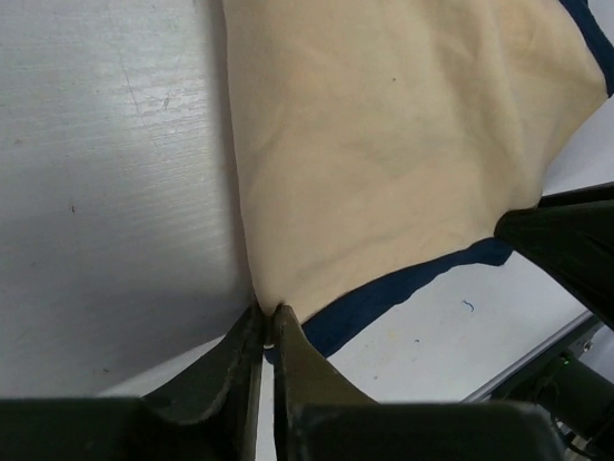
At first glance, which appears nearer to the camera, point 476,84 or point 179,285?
point 179,285

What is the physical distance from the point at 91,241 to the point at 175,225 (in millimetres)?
21

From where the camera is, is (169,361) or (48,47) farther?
(169,361)

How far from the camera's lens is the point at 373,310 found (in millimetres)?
183

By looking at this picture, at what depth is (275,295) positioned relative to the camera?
0.15m

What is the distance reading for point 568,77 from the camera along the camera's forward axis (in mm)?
185

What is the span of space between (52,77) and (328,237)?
0.09 meters

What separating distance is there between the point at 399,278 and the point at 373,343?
0.148 feet

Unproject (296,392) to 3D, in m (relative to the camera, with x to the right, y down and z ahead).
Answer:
(-0.002, 0.029, 0.077)

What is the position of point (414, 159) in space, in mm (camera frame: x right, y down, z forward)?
(39, -25, 158)

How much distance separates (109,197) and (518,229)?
17.4 cm

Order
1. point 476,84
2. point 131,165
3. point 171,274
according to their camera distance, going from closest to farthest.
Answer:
point 131,165, point 171,274, point 476,84

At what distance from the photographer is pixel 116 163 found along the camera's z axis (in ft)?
0.32

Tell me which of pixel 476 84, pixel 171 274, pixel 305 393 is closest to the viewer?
pixel 305 393

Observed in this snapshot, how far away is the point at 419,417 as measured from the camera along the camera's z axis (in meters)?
0.03

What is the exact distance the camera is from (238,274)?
5.38 inches

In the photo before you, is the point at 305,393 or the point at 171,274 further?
the point at 171,274

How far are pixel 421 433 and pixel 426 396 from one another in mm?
302

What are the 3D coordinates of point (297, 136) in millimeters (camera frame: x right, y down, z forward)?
(-3, -26, 122)

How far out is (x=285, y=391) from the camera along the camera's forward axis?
7.8 centimetres

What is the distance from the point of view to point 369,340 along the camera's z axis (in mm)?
211

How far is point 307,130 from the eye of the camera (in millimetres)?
123

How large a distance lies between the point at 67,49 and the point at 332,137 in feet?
0.24
